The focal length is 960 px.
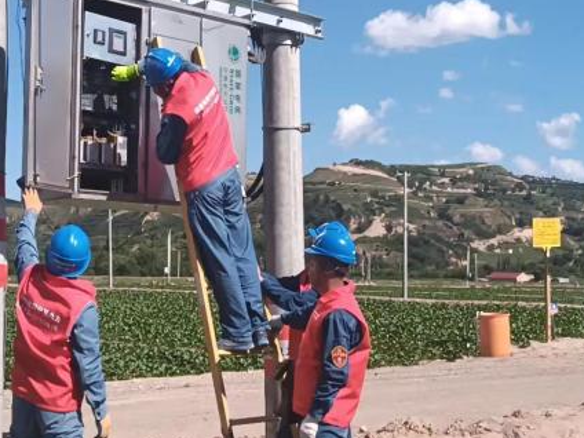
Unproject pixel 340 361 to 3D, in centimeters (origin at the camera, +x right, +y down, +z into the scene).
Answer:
(30, 88, 598)

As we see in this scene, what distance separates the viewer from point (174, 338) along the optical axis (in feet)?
90.3

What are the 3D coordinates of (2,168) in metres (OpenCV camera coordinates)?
(-1.95, -0.34, 6.42)

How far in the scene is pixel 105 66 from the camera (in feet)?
23.0

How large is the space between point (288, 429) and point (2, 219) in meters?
2.47

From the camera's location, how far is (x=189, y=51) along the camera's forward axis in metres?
7.39

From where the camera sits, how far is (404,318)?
3464cm

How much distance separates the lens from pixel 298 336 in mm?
6868

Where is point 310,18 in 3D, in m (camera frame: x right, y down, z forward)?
(0.15, -1.65, 7.90)

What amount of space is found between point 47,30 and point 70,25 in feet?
0.64

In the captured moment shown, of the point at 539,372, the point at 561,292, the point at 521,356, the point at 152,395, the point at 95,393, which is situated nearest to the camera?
the point at 95,393

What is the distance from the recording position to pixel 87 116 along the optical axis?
698cm

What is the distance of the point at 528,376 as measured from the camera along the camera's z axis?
62.7 ft

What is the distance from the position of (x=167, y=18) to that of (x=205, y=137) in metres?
1.38

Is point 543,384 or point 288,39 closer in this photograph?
point 288,39

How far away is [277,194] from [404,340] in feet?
66.8

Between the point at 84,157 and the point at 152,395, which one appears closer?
the point at 84,157

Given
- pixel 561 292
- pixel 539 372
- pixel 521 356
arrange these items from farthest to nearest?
1. pixel 561 292
2. pixel 521 356
3. pixel 539 372

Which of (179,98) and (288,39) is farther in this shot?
(288,39)

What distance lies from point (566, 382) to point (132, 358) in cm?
947

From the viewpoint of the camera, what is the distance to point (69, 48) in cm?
658

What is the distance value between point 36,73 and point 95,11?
2.54ft

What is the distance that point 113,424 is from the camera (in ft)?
40.7
